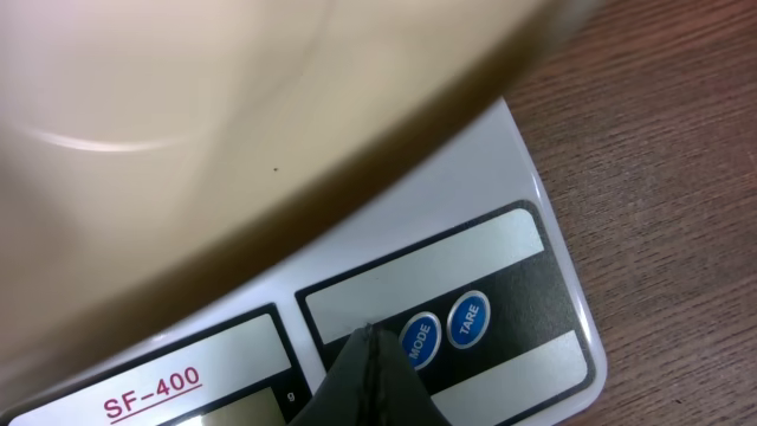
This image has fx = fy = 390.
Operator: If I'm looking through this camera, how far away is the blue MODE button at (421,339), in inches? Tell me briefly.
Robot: The estimated depth of the blue MODE button at (421,339) from the camera is 4 in.
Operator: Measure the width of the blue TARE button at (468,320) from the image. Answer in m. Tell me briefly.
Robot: The estimated width of the blue TARE button at (468,320) is 0.01 m.
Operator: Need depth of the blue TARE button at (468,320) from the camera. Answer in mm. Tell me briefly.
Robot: The range from the camera to the blue TARE button at (468,320) is 101 mm.
